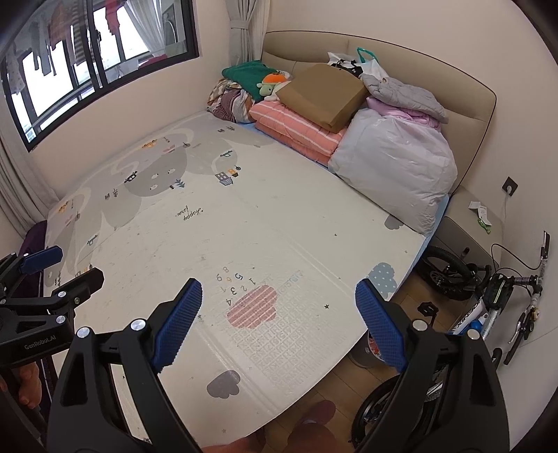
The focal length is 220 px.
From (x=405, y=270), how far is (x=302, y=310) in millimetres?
379

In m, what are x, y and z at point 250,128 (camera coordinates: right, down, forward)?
(-0.176, -0.597, 1.245)

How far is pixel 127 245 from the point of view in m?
0.706

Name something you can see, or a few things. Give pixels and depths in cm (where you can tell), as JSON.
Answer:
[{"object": "beige nightstand", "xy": [464, 227]}, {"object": "bagged duvet", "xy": [394, 164], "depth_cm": 66.7}, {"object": "white bicycle", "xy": [495, 307]}, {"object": "round bin", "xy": [366, 348], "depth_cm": 69.5}]

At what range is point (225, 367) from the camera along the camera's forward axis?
1.537ft

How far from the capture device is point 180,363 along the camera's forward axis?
0.463 m

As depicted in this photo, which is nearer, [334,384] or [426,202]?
[426,202]

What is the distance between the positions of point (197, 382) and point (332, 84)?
123.3cm

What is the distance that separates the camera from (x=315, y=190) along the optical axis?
0.873 meters

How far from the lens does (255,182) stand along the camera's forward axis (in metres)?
0.906

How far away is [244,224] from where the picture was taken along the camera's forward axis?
0.768 metres

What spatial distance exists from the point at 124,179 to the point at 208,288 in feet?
2.972

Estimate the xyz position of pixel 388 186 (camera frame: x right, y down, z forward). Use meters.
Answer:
(0.409, -0.138, 0.716)

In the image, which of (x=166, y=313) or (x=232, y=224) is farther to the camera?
(x=232, y=224)

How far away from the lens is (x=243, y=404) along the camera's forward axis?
0.401 m

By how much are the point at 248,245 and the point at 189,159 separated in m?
0.662

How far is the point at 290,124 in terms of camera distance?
0.968 m

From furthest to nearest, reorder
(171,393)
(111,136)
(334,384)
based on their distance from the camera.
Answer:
1. (111,136)
2. (334,384)
3. (171,393)
